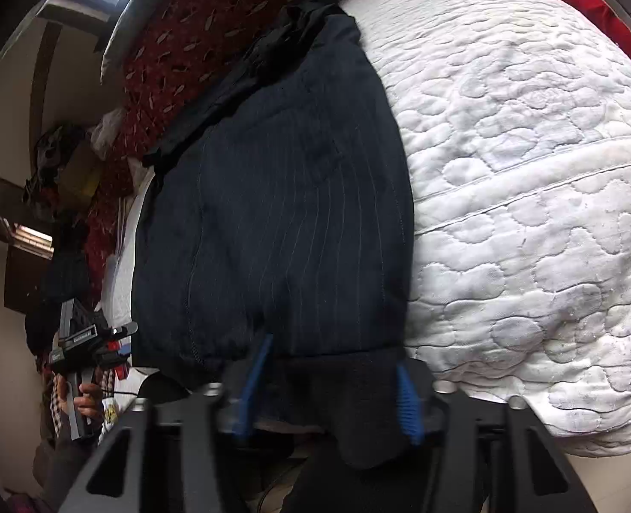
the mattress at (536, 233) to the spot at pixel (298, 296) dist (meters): 0.107
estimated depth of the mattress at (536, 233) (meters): 0.072
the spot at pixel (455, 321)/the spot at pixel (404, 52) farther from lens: spot at pixel (404, 52)
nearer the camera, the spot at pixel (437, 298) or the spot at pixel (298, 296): spot at pixel (437, 298)
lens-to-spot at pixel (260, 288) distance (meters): 0.140
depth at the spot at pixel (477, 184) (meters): 0.092
